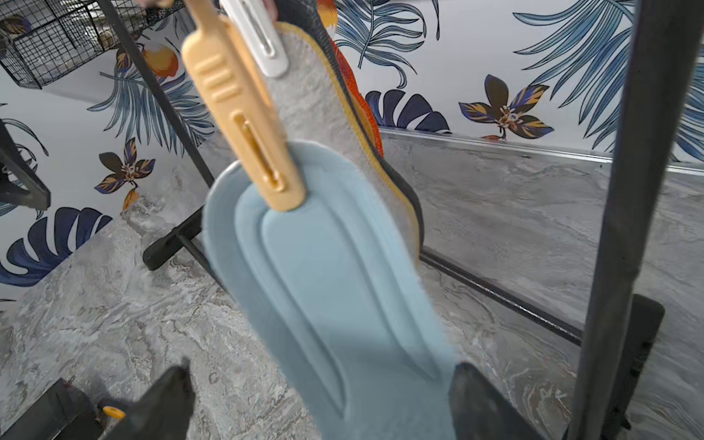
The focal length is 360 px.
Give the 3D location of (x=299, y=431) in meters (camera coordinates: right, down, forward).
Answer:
(-0.055, 0.194, 0.381)

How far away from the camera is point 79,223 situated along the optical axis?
72.9 cm

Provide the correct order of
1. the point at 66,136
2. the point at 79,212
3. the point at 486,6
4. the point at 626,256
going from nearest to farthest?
the point at 626,256 → the point at 486,6 → the point at 66,136 → the point at 79,212

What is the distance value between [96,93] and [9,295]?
1.311 ft

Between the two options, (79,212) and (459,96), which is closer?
(459,96)

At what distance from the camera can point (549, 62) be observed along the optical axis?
0.498m

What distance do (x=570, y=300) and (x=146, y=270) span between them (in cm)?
59.9

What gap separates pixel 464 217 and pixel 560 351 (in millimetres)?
184

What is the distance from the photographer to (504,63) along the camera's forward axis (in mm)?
530

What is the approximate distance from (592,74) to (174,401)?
0.573m

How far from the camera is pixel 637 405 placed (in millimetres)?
337

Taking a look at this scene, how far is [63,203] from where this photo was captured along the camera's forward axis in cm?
69.3

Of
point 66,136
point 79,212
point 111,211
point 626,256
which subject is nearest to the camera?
point 626,256

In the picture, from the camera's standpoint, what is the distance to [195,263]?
0.576 metres

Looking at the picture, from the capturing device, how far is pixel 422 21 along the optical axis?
549 millimetres

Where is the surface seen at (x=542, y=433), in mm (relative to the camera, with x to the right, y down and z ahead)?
(157, 164, 339)

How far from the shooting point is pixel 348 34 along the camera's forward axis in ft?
2.086

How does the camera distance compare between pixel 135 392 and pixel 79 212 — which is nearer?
pixel 135 392

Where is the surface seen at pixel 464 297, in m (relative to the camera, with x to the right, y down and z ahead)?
(0.124, 0.078, 0.434)

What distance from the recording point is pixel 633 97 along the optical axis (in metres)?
0.119

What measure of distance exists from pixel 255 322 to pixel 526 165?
52.7 cm

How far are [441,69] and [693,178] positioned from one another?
1.113 ft
